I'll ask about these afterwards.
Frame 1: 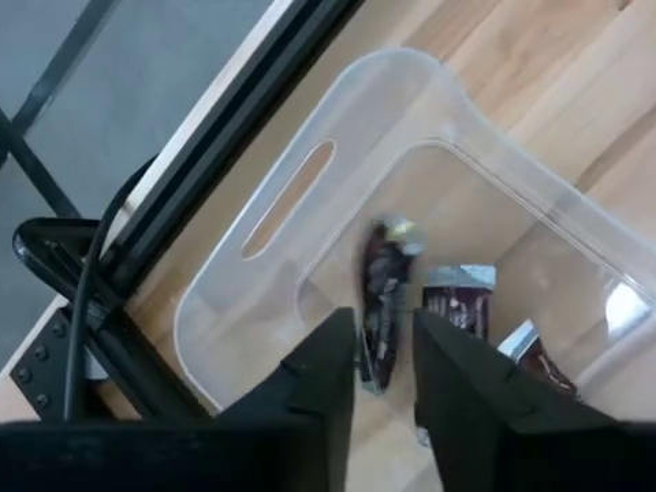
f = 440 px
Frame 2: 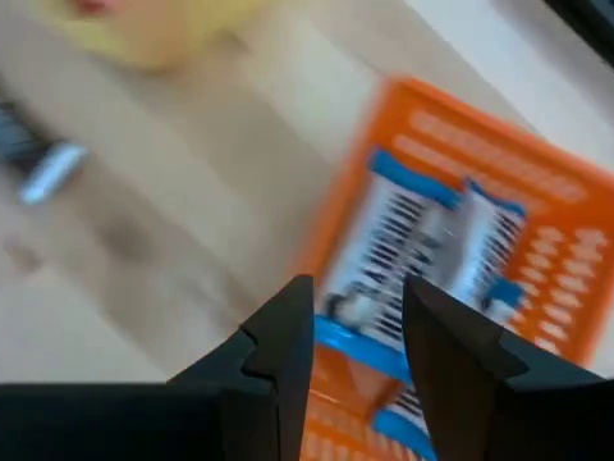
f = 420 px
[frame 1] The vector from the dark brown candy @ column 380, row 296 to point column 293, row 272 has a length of 62 mm.
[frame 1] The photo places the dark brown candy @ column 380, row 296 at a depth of 192 mm.
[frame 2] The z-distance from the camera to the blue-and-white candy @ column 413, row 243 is 192 mm.
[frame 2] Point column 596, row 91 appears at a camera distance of 207 mm.
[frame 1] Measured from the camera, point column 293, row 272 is 238 mm away.
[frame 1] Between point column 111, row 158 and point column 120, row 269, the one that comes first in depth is point column 120, row 269.
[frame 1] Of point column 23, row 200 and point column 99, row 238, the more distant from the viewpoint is point column 23, row 200.
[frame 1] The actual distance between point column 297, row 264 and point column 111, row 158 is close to 1264 mm.
